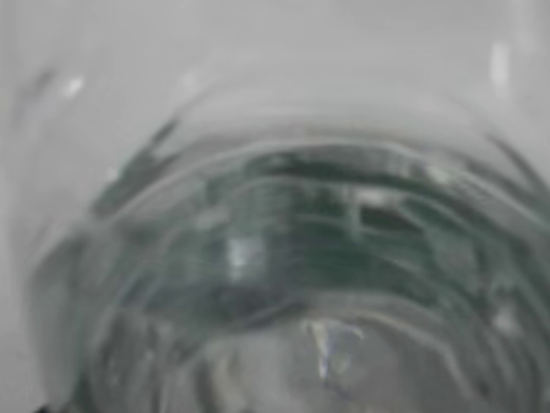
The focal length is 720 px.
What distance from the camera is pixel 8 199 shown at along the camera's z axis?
0.814 feet

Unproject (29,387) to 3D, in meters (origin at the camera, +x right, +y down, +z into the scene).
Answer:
(-0.060, 0.044, 0.183)

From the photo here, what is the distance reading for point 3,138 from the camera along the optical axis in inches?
11.02

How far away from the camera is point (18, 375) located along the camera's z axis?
0.611ft

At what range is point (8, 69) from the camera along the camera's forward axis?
0.324 m

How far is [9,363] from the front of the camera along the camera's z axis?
0.189 meters

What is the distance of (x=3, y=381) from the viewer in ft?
0.607

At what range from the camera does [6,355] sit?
0.191 meters

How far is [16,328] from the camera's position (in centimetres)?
19.9

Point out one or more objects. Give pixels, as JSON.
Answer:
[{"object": "bottle", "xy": [348, 264]}]
